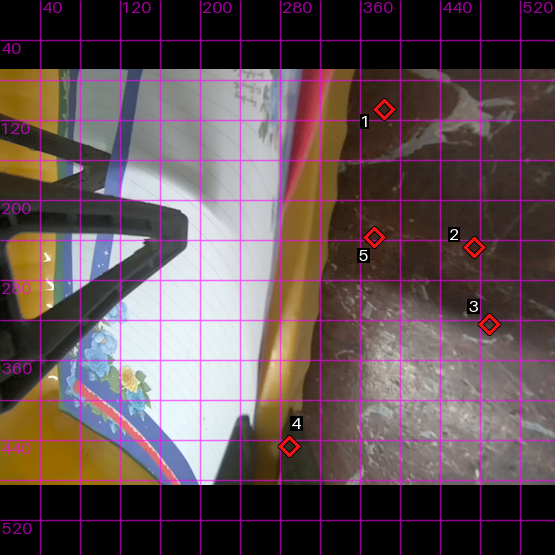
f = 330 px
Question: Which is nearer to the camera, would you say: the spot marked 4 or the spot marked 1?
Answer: the spot marked 4

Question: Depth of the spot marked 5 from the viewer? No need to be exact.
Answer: 14 cm

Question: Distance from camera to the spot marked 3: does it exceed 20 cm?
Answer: no

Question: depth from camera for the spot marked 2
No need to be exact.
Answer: 12 cm

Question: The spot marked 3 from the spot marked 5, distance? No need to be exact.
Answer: 5 cm

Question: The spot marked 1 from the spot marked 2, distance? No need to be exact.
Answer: 6 cm

